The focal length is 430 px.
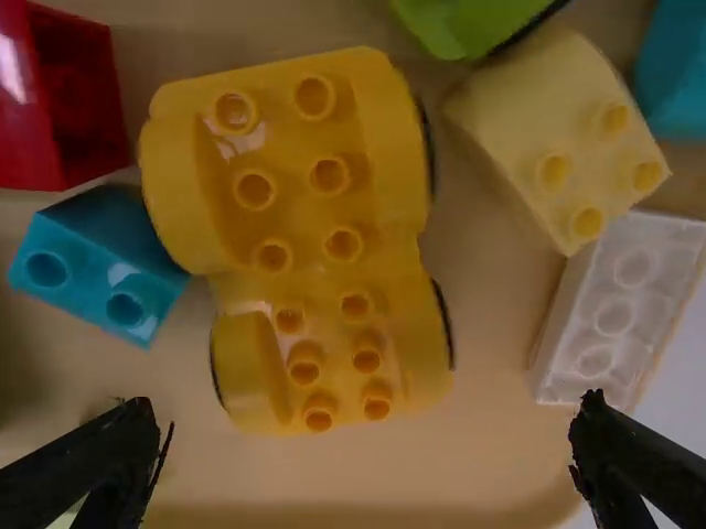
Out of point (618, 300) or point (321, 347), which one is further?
point (618, 300)

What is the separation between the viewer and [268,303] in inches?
3.99

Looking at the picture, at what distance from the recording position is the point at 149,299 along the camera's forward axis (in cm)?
9.4

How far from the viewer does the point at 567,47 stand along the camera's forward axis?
3.76 inches

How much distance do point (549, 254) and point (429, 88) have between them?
6.2cm

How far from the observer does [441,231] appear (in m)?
0.125

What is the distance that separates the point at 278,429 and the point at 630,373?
0.366ft

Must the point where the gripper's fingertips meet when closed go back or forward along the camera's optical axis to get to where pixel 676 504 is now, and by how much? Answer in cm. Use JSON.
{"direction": "back", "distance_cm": 2.9}

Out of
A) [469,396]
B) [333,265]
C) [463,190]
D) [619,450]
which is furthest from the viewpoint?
[469,396]

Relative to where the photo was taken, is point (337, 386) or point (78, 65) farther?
point (337, 386)

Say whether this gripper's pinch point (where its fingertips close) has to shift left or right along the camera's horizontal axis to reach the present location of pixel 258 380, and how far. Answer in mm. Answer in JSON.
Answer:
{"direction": "left", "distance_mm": 25}

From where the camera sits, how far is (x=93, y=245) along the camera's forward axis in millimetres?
89

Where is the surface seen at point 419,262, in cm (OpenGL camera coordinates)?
(1.3, 0.1, -10.1)

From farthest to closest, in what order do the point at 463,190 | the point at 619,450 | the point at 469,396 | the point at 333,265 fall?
the point at 469,396, the point at 463,190, the point at 333,265, the point at 619,450

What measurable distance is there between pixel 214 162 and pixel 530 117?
0.070 metres

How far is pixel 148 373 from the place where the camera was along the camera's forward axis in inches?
5.24

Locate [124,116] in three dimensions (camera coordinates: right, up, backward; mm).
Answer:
(-59, 38, -106)

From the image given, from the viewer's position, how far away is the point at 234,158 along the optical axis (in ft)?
0.288

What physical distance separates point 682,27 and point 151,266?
0.130m

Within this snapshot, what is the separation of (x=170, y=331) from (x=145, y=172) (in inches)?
2.37

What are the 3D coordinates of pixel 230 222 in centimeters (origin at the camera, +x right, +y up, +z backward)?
(-2.8, 1.0, -9.0)

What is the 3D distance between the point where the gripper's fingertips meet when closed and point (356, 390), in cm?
1.7

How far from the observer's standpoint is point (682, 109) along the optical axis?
0.100 m

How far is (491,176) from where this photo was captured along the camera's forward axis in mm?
115

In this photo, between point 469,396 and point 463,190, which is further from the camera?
point 469,396

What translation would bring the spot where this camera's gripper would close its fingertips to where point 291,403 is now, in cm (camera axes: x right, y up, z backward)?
(-1.8, 0.0, -1.4)

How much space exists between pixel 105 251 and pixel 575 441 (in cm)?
11.0
